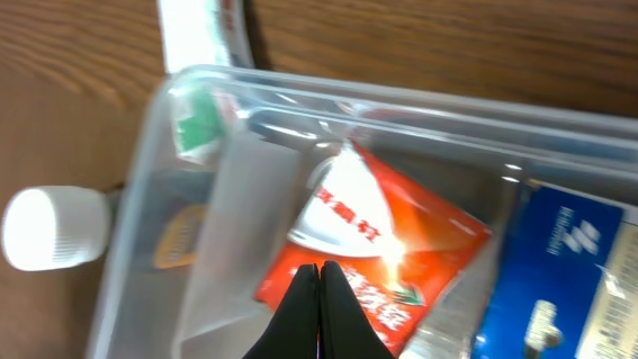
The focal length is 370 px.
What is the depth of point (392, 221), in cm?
14.2
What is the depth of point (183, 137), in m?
0.129
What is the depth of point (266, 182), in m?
0.178
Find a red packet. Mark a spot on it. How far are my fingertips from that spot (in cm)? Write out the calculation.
Where the fingertips would meet: pixel (317, 291), depth ~ 9.5 cm
Red packet: pixel (378, 225), depth ~ 14.4 cm
Forward = object depth - fingertip depth = 14.4 - 9.5 = 4.9 cm
Right of the fingertips ~ 2.4 cm
Down from the fingertips ~ -0.8 cm
Distance = sqrt(forward**2 + right**2 + down**2) = sqrt(4.9**2 + 2.4**2 + (-0.8)**2) = 5.5 cm
